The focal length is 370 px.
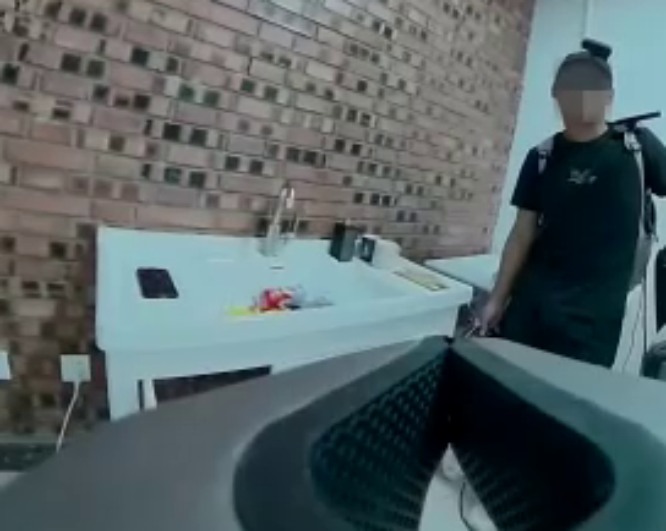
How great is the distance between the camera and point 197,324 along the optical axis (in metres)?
0.740

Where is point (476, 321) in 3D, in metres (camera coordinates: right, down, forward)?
(0.486, 0.214, 1.253)

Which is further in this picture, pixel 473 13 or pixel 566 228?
pixel 473 13

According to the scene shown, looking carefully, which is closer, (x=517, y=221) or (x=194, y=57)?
(x=194, y=57)

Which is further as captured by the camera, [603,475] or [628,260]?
[628,260]

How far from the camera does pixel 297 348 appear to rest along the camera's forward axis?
93.3 centimetres

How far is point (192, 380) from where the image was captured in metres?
0.829

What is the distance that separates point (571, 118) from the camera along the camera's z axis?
88.6 centimetres

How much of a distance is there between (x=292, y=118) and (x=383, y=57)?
17.82 inches

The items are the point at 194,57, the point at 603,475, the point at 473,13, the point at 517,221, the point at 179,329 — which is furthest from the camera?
the point at 473,13

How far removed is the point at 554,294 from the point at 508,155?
1220mm

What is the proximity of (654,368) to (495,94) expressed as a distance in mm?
1962

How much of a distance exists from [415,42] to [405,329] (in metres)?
1.138

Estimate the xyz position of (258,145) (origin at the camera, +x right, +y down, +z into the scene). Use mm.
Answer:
(-254, -376, 1189)

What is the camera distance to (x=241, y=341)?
2.769ft

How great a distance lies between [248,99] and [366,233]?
704 mm

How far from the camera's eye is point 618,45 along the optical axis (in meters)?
1.239

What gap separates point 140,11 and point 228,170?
53.1 cm

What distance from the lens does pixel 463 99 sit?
61.80 inches

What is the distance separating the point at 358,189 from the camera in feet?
4.744

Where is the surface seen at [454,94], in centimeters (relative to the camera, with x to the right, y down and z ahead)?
(54.3, -79.6, 153.0)

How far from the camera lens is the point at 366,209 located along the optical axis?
149.9cm

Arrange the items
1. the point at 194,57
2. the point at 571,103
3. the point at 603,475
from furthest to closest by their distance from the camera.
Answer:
the point at 194,57
the point at 571,103
the point at 603,475
